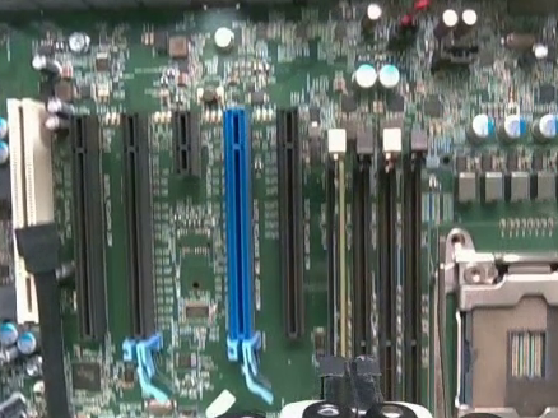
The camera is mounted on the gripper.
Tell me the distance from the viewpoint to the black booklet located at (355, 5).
I can't tell, because I don't see any black booklet.
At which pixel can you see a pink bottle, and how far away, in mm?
I can't answer that: there isn't a pink bottle in the photo.
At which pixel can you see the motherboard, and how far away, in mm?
(199, 287), 209 millimeters
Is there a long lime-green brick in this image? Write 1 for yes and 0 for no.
0
